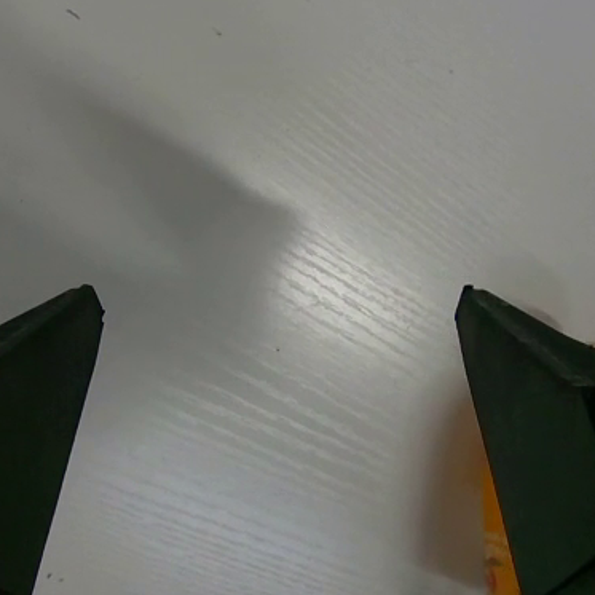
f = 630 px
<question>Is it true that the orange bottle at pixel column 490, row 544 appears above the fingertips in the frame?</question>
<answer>No.</answer>
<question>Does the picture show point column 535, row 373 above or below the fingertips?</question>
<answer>In the picture, point column 535, row 373 is below the fingertips.</answer>
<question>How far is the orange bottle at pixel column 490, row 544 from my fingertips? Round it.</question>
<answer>0.14 m away.</answer>
